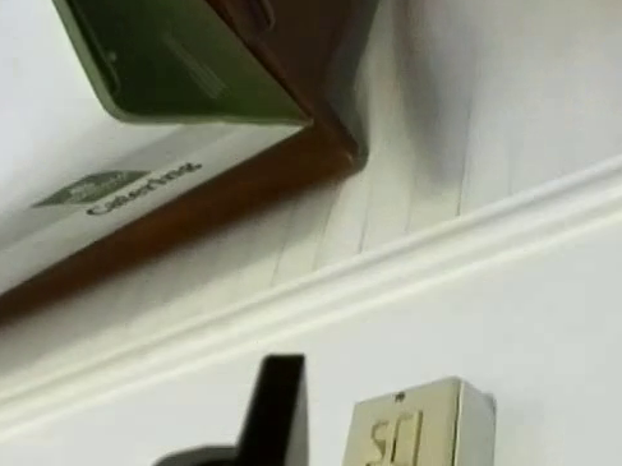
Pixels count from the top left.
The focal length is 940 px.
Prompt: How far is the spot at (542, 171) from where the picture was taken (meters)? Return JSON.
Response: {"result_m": 0.659}

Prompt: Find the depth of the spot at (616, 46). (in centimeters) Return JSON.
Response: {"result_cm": 71.7}

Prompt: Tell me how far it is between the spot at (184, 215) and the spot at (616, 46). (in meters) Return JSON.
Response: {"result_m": 0.414}

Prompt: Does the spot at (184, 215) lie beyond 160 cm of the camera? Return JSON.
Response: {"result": false}

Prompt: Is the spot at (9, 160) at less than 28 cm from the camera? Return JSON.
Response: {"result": false}

